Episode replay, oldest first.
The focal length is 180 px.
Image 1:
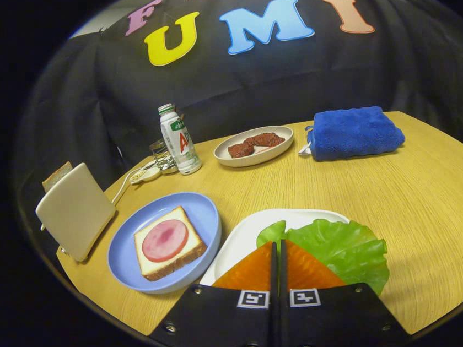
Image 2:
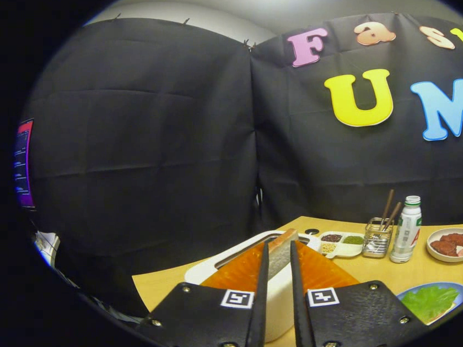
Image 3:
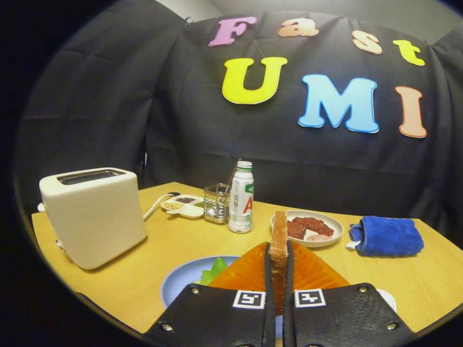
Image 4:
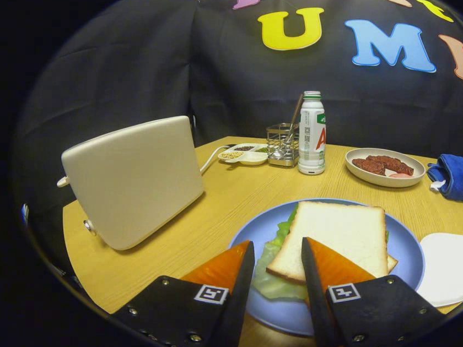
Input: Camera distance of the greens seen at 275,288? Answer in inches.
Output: Its depth is about 4.7 in.
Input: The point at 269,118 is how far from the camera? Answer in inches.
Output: About 29.8 in.
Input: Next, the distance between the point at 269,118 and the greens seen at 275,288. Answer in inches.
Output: Around 30.0 in, point to point.
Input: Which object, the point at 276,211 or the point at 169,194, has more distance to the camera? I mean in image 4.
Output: My answer is the point at 169,194.
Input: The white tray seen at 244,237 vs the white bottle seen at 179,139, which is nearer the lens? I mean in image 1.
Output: The white tray is closer to the camera.
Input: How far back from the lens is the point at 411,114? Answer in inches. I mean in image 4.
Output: Looks like 14.6 in.
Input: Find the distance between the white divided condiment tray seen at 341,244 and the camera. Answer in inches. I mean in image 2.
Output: The depth is 16.4 in.
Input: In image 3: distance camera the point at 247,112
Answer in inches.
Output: That's 31.4 in.
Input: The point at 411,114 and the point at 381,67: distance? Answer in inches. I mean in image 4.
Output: I'd say 9.4 in.
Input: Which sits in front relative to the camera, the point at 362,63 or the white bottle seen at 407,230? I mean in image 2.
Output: The white bottle seen at 407,230 is nearer the lens.
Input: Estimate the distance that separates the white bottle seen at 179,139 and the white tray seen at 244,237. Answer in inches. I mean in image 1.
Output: Best guess: 12.7 in.
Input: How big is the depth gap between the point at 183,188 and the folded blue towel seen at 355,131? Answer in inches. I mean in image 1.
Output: 5.9 in behind.
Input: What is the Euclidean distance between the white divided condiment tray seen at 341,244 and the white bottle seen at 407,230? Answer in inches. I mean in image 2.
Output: About 8.5 in.
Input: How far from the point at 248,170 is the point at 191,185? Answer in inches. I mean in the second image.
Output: I'd say 13.7 in.
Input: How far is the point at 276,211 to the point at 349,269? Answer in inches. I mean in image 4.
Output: Best guess: 5.6 in.
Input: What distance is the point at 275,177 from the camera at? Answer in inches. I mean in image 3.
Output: 30.2 in or so.
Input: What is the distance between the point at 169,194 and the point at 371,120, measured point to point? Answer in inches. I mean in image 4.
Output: I get 27.5 in.
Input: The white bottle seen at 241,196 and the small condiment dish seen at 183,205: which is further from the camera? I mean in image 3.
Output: The small condiment dish is more distant.
